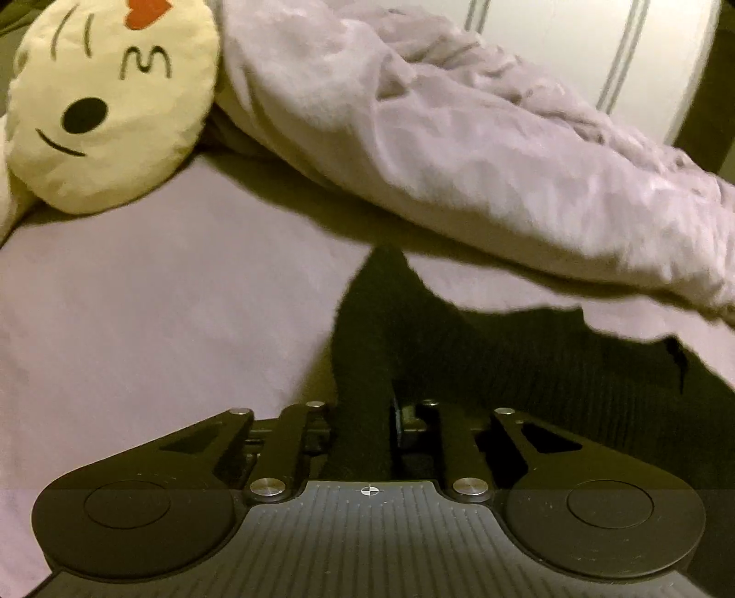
What's the z-distance of point (134, 121) from the camera? Roughly is fine.
approx. 245 mm
How far does the camera sit from point (192, 58)? Roughly is fine.
approx. 260 mm
Seen from the camera, which is farther off, point (422, 25) or point (168, 61)?
point (422, 25)
Which of point (191, 221) and point (215, 181) is the camera farther from?
point (215, 181)
Please tell me the depth of point (176, 128) as seen from the camera. Roughly is fine.
approx. 283 mm
